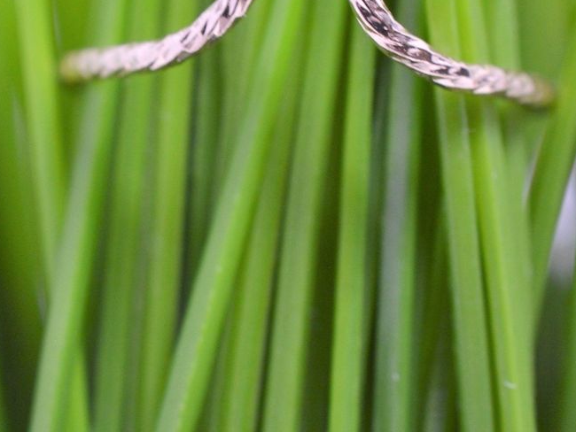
> distance from camera to the twisted metal wire?
Depth: 42 millimeters.
